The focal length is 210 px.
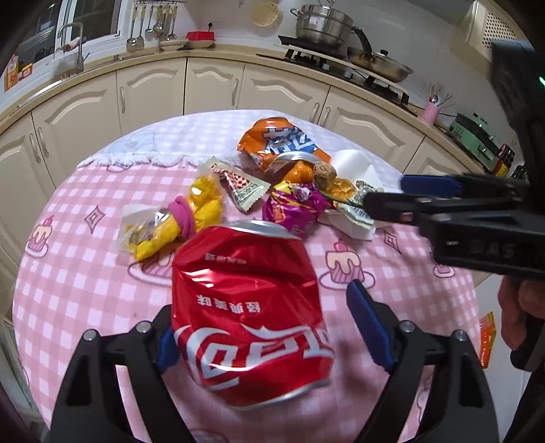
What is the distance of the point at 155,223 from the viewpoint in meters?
0.133

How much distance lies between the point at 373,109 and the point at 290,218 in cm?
72.9

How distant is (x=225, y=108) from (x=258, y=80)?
24.7cm

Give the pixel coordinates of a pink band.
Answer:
(191, 218)

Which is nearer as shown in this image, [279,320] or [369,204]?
[279,320]

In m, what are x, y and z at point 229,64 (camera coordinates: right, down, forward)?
(-0.212, -0.767, 0.747)

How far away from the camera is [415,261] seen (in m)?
0.192

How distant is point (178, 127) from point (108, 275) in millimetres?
244

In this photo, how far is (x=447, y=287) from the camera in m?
0.178

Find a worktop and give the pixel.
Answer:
(85, 273)

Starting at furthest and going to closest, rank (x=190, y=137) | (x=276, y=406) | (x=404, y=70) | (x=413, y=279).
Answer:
(x=404, y=70), (x=190, y=137), (x=413, y=279), (x=276, y=406)

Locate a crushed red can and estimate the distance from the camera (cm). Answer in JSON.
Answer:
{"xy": [249, 324], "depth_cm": 7.7}

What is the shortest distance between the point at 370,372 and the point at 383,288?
77 mm

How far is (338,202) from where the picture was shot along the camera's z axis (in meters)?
0.177

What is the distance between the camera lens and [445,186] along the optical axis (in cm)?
12.8

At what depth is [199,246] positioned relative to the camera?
9.1cm

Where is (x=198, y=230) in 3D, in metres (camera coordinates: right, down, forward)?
(-0.054, 0.002, 0.143)

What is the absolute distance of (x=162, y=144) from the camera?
0.231m

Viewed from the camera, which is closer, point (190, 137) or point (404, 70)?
point (190, 137)

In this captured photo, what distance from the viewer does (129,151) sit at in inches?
8.26
